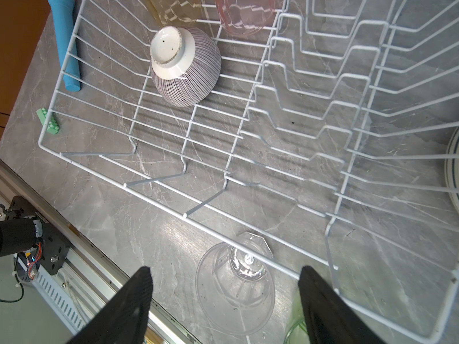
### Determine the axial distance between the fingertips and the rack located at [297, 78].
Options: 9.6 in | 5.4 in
9.6 in

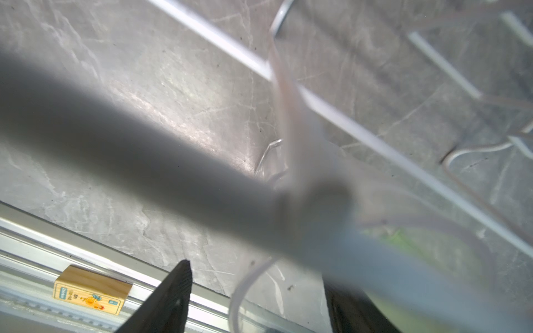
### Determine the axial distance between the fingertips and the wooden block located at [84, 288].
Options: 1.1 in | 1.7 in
1.7 in

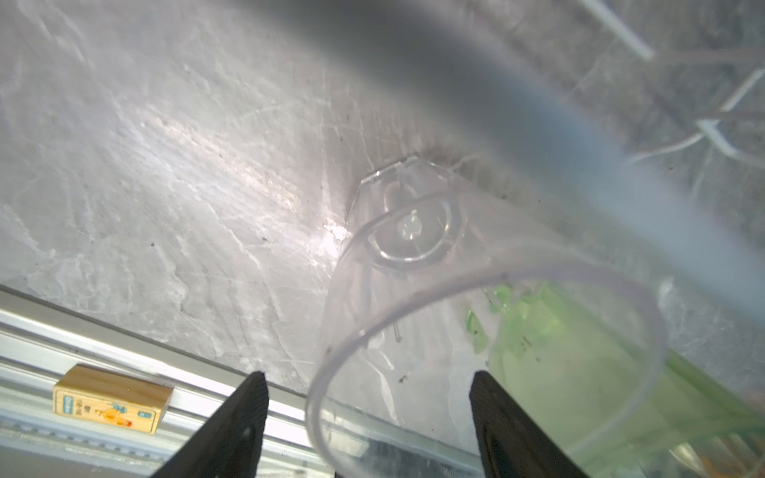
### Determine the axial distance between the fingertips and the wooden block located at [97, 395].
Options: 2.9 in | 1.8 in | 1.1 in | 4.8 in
1.8 in

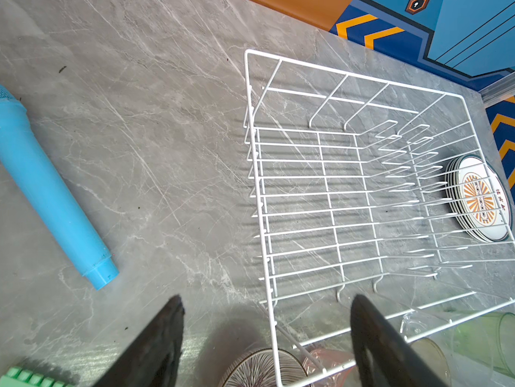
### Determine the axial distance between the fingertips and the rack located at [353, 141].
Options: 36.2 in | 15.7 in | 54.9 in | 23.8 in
15.7 in

